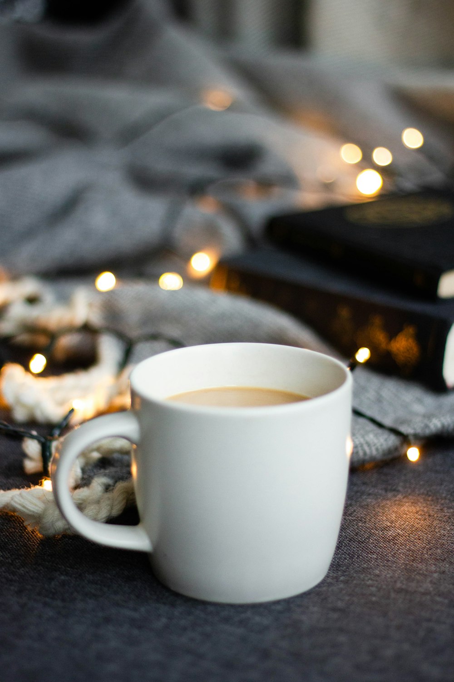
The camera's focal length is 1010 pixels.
Prompt: What's the straight distance from the mug rim @ column 241, row 409 over to the mug handle @ column 63, row 473 (cm)? A rough figure will do. Number only.
Response: 8

Prompt: Depth of the mug rim from the viewer (cm)? A rough figure will do. Number only.
Response: 39

Prompt: depth from camera for the mug handle
In cm, please. A rough figure will do. Number only.
Response: 41

Prompt: Using depth, how far is the spot at pixel column 276, row 352 from the white ceramic mug @ column 229, row 472 (cm)? A rough figure will do. Number only.
Response: 8

Prompt: Give me the depth of the white ceramic mug. In cm, please. A rough figure will do. Number only.
Response: 40

